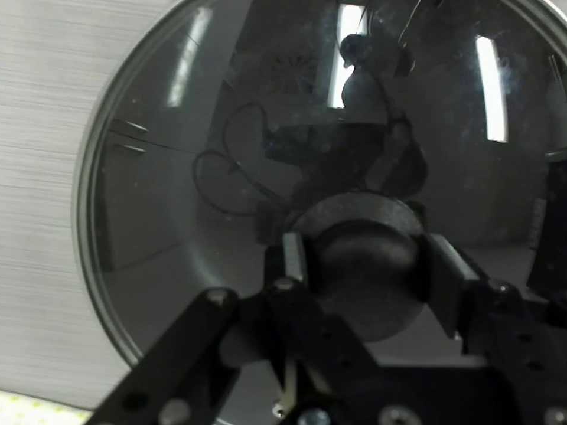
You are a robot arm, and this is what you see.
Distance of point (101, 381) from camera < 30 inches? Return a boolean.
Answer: true
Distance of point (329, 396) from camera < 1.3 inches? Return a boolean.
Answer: false
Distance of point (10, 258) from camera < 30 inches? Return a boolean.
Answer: true
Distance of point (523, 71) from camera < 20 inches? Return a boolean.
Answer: true
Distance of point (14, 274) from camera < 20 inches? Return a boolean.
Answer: true
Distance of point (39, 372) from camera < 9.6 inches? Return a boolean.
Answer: false
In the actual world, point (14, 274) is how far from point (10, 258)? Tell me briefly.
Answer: About 0.5 inches.
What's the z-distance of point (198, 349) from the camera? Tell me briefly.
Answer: Approximately 3.9 inches.
